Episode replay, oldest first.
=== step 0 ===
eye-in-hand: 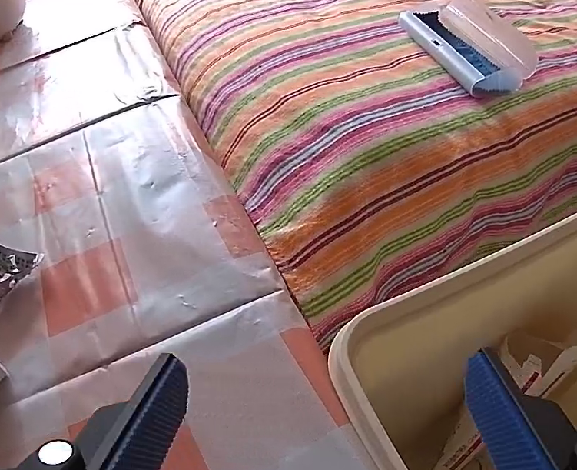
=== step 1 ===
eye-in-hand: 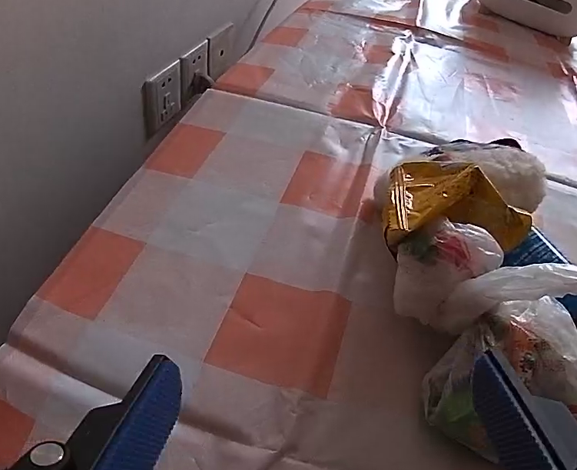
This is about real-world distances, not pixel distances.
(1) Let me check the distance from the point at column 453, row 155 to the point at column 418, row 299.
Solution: around 8.5 centimeters
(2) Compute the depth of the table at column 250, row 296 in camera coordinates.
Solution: around 22.6 centimeters
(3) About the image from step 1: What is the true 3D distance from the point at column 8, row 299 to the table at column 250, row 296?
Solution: around 36.8 centimeters
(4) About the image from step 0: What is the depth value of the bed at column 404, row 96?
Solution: around 36.1 centimeters
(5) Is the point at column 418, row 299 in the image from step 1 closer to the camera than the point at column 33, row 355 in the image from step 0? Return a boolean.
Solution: true
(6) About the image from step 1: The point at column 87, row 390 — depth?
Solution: around 18.2 centimeters
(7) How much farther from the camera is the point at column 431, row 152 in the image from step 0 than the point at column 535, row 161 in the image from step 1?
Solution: 7.7 centimeters
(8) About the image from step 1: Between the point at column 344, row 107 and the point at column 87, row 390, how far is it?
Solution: around 27.6 centimeters
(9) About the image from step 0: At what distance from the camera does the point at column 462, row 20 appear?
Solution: around 40.9 centimeters
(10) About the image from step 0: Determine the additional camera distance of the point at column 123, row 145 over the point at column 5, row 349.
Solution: around 12.7 centimeters
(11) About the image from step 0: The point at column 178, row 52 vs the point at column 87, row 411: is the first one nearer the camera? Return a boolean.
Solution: false
